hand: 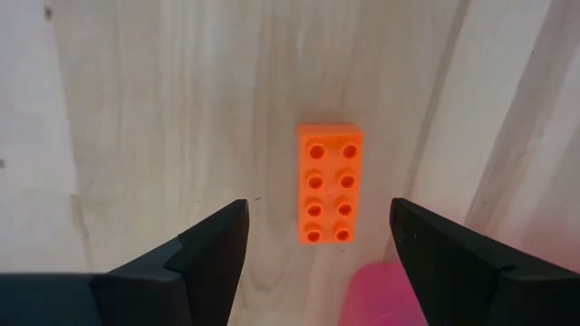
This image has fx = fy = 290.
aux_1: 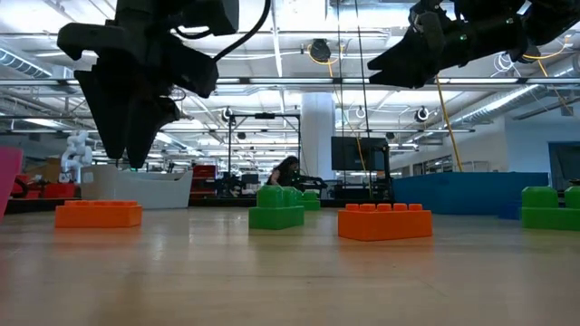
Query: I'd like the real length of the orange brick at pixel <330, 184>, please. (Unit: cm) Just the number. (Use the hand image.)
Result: 6.3
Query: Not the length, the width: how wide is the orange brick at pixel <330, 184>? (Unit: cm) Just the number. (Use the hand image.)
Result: 3.1
